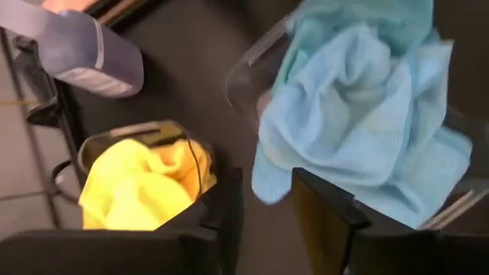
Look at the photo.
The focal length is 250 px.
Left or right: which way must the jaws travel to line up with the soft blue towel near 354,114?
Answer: right
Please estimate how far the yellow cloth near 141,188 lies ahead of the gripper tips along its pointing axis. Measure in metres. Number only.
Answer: 0.158
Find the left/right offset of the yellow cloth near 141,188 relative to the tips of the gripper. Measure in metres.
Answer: 0.135 left
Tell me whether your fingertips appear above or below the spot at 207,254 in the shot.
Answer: above
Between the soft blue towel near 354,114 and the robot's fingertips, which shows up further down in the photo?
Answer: the robot's fingertips
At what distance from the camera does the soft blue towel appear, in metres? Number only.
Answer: 0.232
